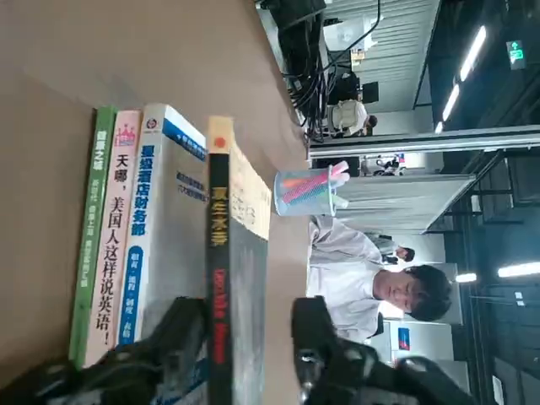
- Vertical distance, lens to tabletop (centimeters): 15.3
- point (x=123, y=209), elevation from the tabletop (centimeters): 2.6
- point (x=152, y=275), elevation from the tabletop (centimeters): 4.5
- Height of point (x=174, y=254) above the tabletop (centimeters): 4.5
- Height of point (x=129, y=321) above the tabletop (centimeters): 3.8
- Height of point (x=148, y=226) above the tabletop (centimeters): 4.3
